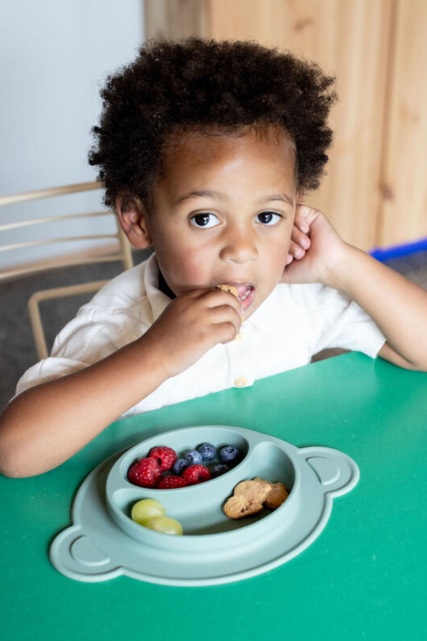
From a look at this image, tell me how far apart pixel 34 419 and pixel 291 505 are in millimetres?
287

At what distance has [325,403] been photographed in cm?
84

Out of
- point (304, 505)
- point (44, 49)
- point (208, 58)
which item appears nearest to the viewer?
point (304, 505)

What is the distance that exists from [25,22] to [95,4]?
27cm

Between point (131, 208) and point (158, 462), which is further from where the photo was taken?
point (131, 208)

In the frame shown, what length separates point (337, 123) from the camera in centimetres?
290

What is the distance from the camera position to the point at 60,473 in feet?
2.41

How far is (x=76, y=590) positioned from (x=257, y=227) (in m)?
0.48

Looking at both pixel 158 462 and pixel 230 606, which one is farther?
pixel 158 462

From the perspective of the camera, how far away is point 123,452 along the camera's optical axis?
760 mm

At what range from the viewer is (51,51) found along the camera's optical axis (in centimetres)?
285

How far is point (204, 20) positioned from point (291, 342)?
1.68m

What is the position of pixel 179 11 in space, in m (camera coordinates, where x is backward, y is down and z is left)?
(-2.62, -1.05, 0.12)

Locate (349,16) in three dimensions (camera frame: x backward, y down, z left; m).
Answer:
(-2.74, -1.09, -0.49)

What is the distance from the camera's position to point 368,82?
2892 mm

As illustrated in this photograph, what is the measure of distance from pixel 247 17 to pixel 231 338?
78.1 inches

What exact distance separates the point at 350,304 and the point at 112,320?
1.10 ft

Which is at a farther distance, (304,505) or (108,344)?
(108,344)

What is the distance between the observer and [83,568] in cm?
59

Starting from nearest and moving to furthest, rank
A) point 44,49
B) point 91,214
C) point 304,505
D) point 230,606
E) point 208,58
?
point 230,606
point 304,505
point 208,58
point 91,214
point 44,49

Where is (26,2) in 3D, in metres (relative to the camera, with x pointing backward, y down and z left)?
(-2.73, -1.12, 0.66)

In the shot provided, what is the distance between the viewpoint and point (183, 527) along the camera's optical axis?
0.66 m

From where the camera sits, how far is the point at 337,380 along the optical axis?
89cm
